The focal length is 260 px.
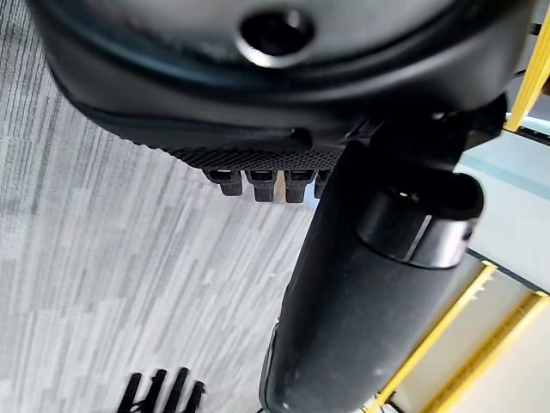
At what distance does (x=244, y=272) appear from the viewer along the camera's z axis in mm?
1272

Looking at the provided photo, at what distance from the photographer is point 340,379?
71mm

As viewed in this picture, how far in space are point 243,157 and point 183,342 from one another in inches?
53.22

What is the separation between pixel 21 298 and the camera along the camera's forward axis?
0.61m

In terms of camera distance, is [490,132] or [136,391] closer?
[490,132]

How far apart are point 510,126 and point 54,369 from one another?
1.92m

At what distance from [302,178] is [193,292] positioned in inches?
41.18

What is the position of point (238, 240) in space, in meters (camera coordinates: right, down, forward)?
(-0.203, 0.096, 1.097)

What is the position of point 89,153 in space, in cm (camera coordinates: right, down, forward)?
(-41.5, -13.5, 55.3)

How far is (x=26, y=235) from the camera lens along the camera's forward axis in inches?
21.59

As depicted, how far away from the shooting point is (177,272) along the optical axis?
936mm

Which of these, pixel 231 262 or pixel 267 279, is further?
pixel 267 279

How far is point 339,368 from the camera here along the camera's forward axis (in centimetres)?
7.0

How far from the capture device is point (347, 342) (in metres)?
0.07

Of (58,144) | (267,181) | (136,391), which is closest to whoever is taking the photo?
(267,181)

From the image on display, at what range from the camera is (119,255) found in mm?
741

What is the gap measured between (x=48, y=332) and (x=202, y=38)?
99.0 centimetres

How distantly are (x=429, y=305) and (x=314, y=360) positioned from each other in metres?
0.03

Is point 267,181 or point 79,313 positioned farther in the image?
point 79,313

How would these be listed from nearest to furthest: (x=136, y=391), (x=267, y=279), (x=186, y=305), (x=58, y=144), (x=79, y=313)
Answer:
1. (x=136, y=391)
2. (x=58, y=144)
3. (x=79, y=313)
4. (x=186, y=305)
5. (x=267, y=279)

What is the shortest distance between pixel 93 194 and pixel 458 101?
28.74 inches

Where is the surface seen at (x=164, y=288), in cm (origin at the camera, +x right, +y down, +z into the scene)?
(-43.5, 25.3, 93.3)

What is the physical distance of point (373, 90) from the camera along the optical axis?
0.05 metres
